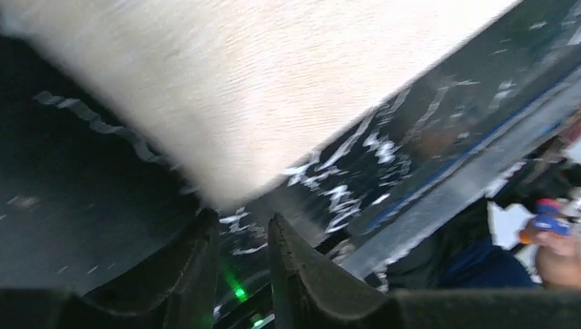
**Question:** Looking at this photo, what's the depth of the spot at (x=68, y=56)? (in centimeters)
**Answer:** 6.7 centimeters

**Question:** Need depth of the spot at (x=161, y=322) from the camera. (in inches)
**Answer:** 2.2 inches

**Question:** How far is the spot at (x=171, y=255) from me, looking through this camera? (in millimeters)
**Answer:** 95 millimeters

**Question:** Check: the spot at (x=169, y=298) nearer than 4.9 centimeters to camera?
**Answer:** no

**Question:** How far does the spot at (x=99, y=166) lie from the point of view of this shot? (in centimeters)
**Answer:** 9.5 centimeters

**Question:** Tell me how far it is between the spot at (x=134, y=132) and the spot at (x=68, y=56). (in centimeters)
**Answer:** 2.8 centimeters

